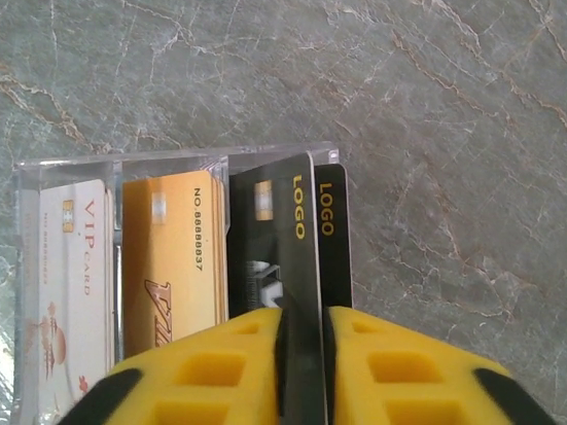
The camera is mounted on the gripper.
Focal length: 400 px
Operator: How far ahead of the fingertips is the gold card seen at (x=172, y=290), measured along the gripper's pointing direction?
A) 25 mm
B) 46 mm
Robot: A)
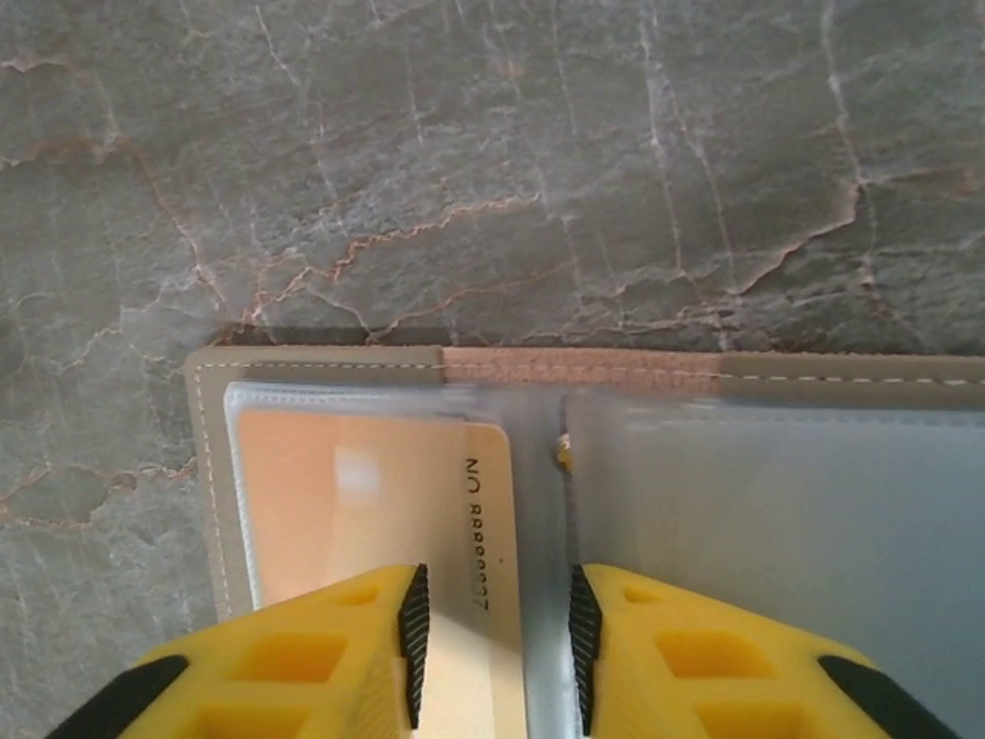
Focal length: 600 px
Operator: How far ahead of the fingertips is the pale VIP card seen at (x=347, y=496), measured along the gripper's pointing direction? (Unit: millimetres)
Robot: 13 mm
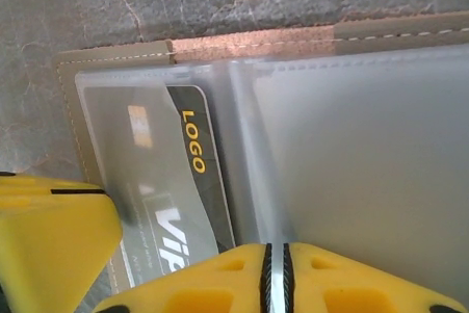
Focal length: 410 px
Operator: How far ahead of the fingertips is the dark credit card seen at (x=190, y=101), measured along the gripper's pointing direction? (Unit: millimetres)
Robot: 19 mm
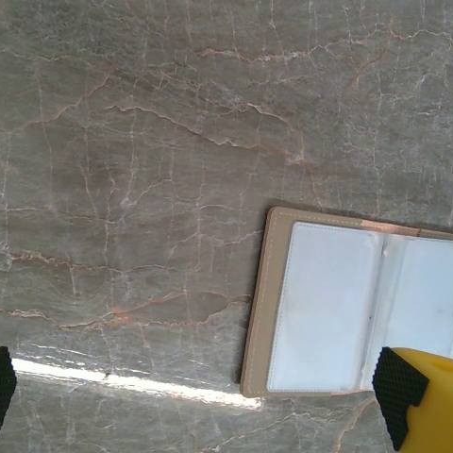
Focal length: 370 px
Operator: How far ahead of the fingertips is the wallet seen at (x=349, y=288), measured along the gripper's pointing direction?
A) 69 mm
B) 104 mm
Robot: B)
